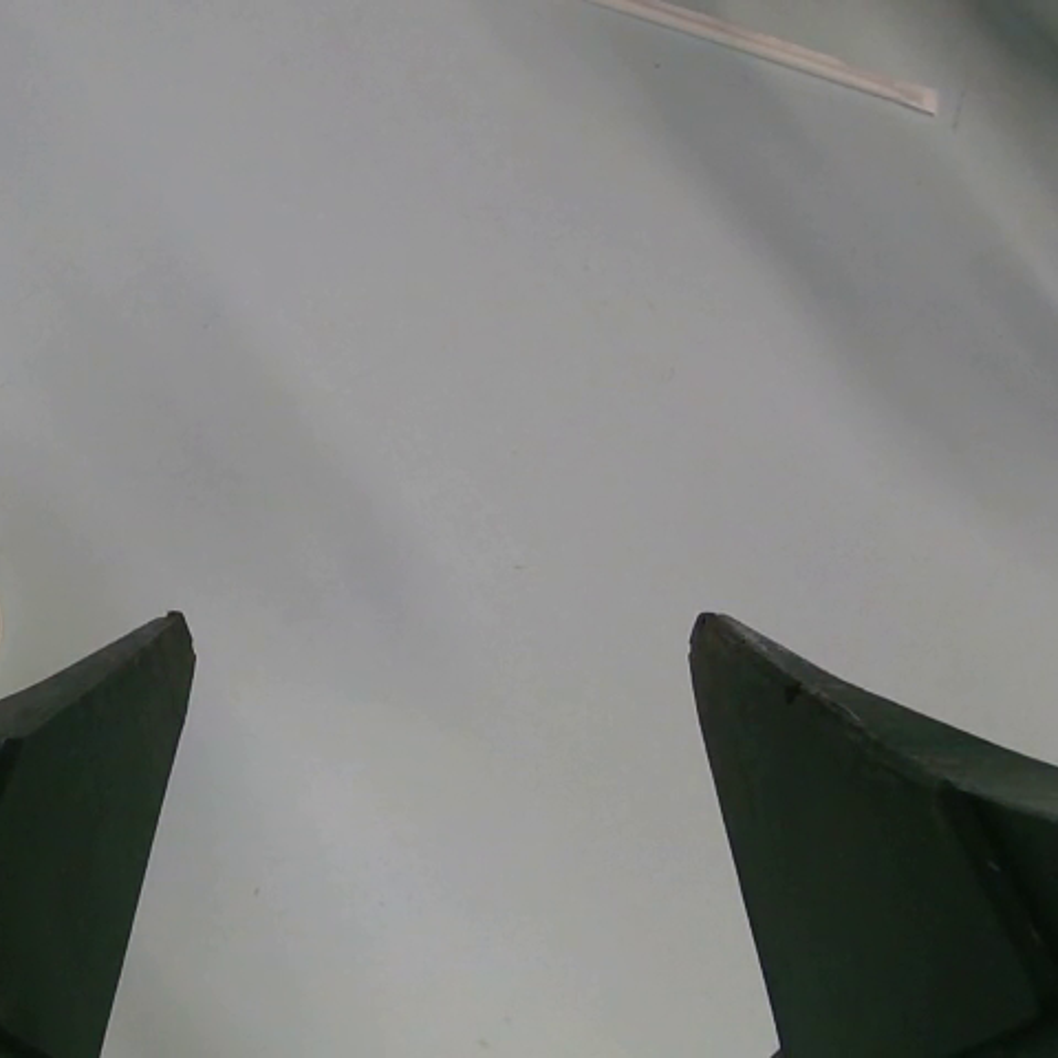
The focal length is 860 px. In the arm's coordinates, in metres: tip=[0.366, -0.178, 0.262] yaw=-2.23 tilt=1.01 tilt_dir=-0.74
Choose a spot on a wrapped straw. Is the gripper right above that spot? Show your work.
Wrapped straw: at (772, 45)
Going straight down, the gripper lands at: (383, 641)
Error right in the picture ≈ 0.202 m
Error up in the picture ≈ 0.306 m
Picture right, in the arm's axes = (cos(yaw), sin(yaw)) = (cos(-2.23), sin(-2.23)) = (-0.612, -0.790)
Picture up, in the arm's axes = (-sin(yaw), cos(yaw)) = (0.790, -0.612)
Move = error right · picture right + error up · picture up = 0.202 · (-0.612, -0.790) + 0.306 · (0.790, -0.612) = (0.118, -0.347) m
New position = tip + move = (0.366, -0.178) + (0.118, -0.347) = (0.484, -0.525) m
Distance to move = √(0.118² + (-0.347)²) = 0.367 m
Lined up (within 0.02 m)? 0.367 ≥ 0.02, so no
